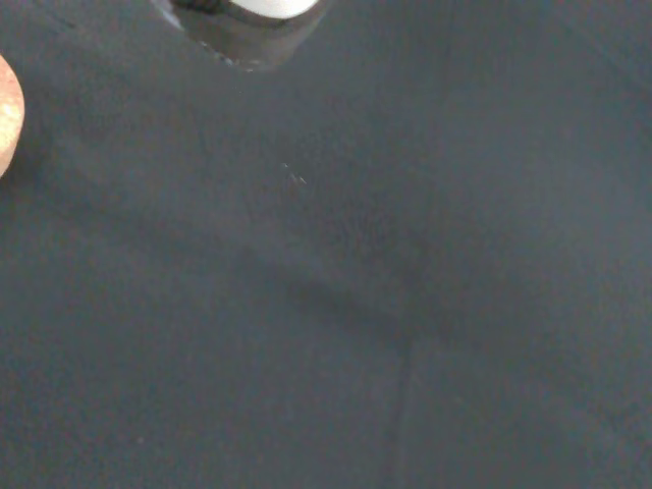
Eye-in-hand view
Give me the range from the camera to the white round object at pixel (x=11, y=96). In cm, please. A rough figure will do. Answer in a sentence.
Seen from the camera, the white round object at pixel (x=11, y=96) lies at a depth of 27 centimeters.
